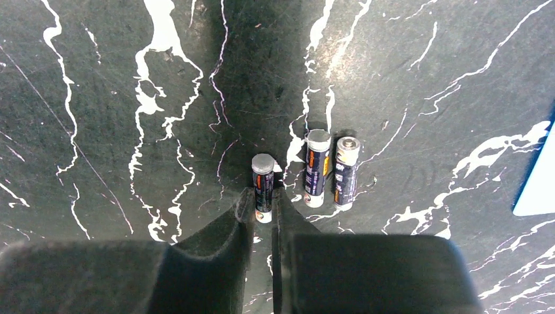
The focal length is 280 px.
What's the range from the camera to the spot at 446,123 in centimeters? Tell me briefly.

Roughly 12.3 cm from the viewpoint.

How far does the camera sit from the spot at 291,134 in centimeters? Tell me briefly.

Close to 12.5 cm.

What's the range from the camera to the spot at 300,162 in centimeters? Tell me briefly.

Roughly 13.7 cm from the viewpoint.

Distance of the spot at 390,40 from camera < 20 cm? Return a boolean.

True

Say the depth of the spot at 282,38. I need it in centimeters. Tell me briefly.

The spot at 282,38 sits about 9.7 cm away.

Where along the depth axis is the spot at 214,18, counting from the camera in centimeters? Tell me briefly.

About 9.3 cm.

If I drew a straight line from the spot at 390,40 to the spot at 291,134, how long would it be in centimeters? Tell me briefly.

5.3 cm

